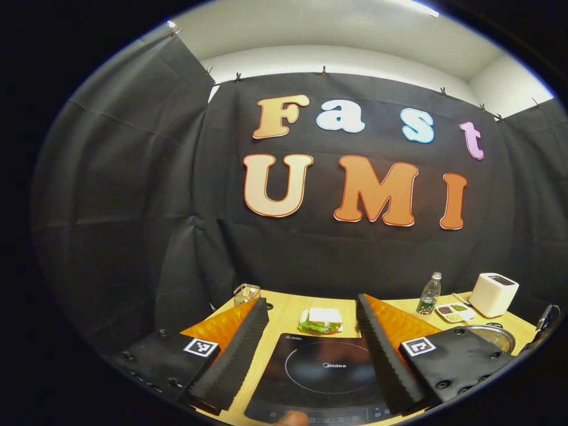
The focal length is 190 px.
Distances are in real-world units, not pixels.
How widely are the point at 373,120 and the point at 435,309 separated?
0.982m

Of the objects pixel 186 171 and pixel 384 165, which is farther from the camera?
pixel 186 171

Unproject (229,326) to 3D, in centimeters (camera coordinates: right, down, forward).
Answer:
(-3.7, 7.9, 9.5)

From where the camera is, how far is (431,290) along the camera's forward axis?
16.02 inches

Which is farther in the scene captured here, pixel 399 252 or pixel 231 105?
pixel 231 105

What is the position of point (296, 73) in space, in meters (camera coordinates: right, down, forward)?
(0.033, -0.908, 0.805)

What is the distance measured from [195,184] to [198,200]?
0.089m

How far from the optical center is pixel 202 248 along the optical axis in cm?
85.2

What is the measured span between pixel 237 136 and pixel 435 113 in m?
1.070

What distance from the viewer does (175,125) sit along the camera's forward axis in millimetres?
681

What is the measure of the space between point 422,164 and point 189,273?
4.029 feet

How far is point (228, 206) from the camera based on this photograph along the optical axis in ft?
2.853

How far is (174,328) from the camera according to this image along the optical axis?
611 mm

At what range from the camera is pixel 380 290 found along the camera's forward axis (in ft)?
2.376

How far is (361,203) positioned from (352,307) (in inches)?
18.97

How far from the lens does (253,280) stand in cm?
86.3

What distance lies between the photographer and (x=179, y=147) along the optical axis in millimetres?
734

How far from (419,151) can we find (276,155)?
0.675m

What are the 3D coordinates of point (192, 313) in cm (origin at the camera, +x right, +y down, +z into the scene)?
(-47.6, 55.2, 73.8)

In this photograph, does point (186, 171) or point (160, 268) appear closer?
point (160, 268)

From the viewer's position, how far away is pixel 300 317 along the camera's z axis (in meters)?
0.527
